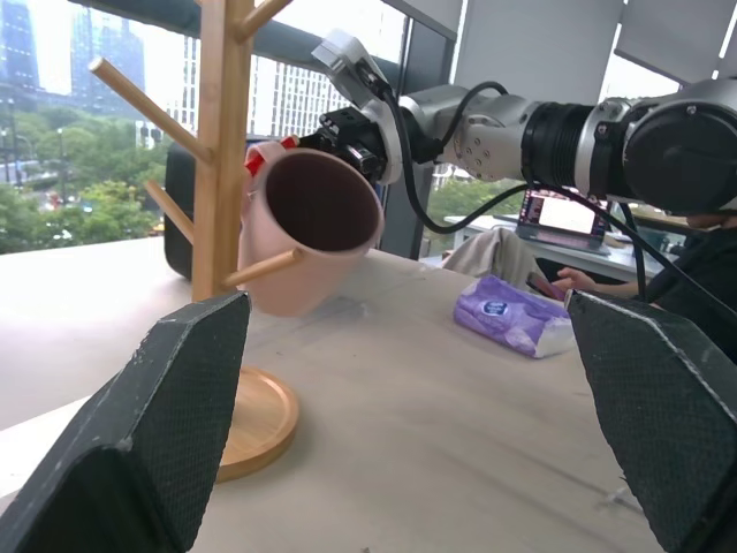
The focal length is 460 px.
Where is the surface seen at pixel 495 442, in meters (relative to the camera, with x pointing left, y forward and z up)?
(-0.094, 0.334, -0.122)

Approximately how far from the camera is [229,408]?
0.087 meters

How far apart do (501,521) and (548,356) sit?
0.892ft

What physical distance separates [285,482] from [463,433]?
0.461 ft

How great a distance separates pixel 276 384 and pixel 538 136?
0.894ft

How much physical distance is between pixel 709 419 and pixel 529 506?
252mm

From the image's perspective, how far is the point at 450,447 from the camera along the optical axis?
1.059ft

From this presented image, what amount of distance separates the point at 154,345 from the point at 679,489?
82mm

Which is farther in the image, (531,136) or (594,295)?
(531,136)

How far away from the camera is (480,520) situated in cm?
26.1

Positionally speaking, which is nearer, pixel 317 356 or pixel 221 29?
pixel 221 29

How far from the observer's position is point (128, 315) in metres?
0.450

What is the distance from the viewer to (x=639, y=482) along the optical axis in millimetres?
74

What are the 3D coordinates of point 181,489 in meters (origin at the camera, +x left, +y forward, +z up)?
(0.028, 0.067, -0.032)

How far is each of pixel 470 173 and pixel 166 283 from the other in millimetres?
377

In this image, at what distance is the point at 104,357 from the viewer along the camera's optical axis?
1.212ft

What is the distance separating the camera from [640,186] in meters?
0.285

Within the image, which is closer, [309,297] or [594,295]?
[594,295]

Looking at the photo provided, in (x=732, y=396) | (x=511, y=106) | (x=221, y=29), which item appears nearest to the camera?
(x=732, y=396)

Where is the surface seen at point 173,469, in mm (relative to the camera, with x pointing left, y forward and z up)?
(28, 65, -28)

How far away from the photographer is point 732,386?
0.201 ft

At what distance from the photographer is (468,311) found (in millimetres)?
522

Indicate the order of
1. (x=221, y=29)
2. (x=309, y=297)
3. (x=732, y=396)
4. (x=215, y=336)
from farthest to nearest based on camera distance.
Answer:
(x=309, y=297), (x=221, y=29), (x=215, y=336), (x=732, y=396)
